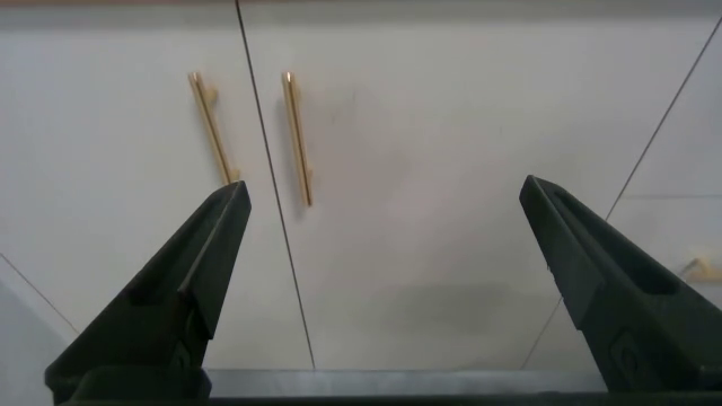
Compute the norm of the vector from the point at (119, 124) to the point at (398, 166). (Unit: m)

0.292 m

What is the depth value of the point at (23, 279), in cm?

53.3 cm

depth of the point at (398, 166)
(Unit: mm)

407 mm

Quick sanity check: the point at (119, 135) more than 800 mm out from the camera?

No

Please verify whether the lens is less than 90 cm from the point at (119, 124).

Yes

